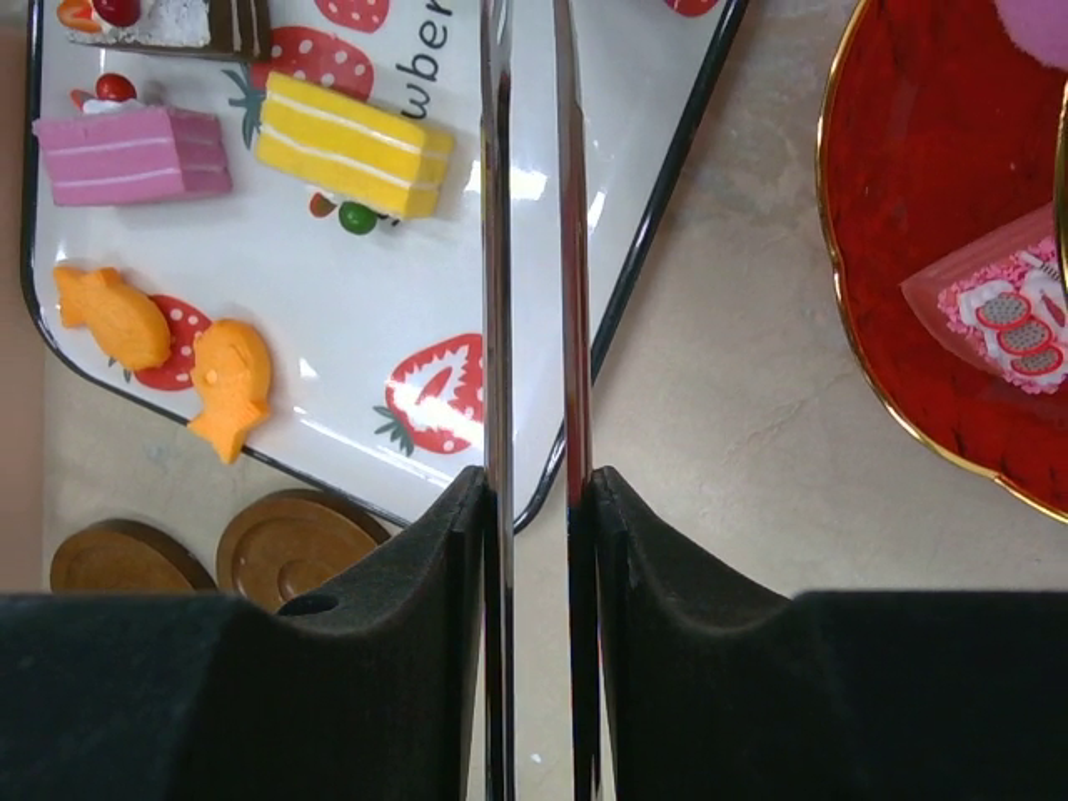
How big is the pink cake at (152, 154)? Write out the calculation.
True size: about 7.0 cm
Opposite edges: (47, 168), (222, 146)
Apparent size = sqrt((222 - 47)^2 + (168 - 146)^2) = 176 px
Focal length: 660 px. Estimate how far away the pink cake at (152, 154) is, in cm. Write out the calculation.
Distance = focal length * true size / apparent size = 660 * 7.0 / 176 = 26.2 cm
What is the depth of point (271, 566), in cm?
33.4
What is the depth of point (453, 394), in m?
0.28
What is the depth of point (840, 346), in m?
0.24
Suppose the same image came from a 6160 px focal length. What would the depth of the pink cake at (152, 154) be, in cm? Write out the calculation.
Distance = focal length * true size / apparent size = 6160 * 7.0 / 176 = 245.0 cm
